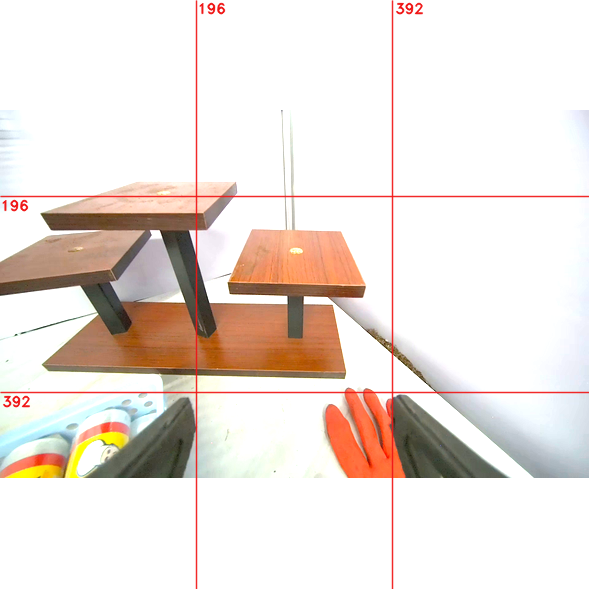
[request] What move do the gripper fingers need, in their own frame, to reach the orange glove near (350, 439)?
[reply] Right by 2.7 inches, down by 6.5 inches, forward by 3.2 inches
